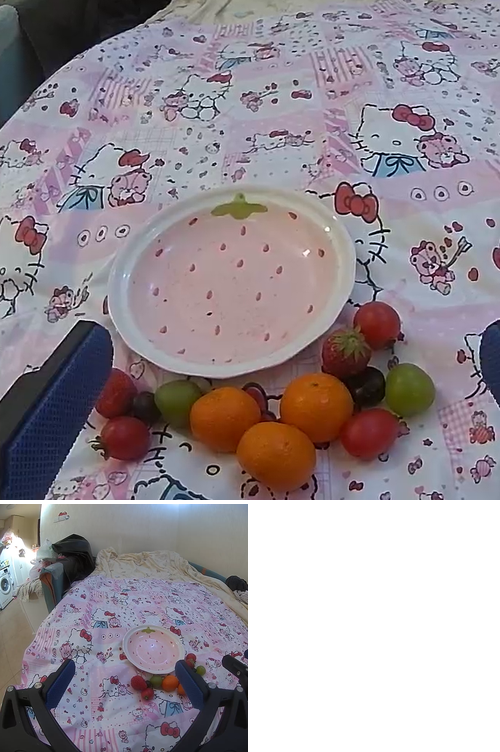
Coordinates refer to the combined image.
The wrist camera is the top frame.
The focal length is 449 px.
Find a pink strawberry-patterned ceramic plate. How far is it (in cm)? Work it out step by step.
Location: (140, 305)
Edges: (111, 319), (351, 242)
Size in the image = √((351 - 111)² + (319 - 242)²) = 252 px
Actual size ≈ 19.9 cm
Depth = focal length · actual size / size in the image = 449 · 19.9 / 252 = 35.5 cm
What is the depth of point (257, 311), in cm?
34.2
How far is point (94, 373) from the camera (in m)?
0.099
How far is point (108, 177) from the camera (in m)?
0.468
